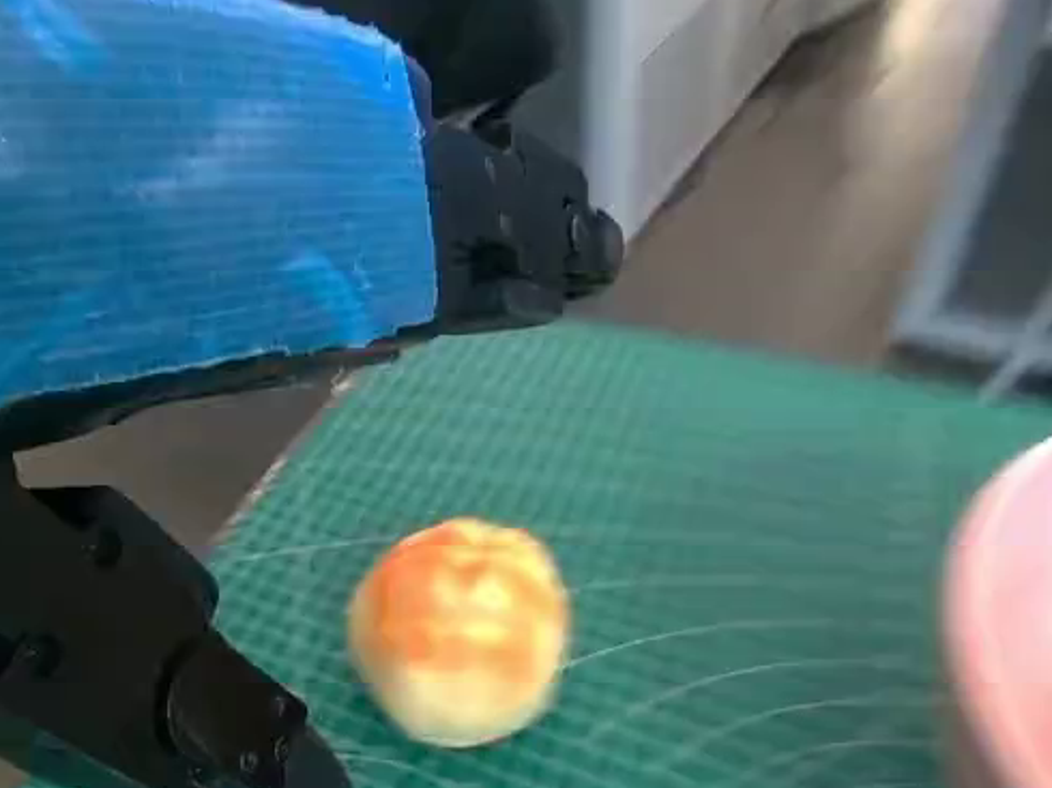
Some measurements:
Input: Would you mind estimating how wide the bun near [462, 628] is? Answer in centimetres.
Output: 7.5 centimetres.
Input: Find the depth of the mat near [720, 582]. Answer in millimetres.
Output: 321 millimetres.
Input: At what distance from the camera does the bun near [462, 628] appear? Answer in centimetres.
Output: 26.3 centimetres.
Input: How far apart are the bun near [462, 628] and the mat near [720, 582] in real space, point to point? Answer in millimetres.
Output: 116 millimetres.
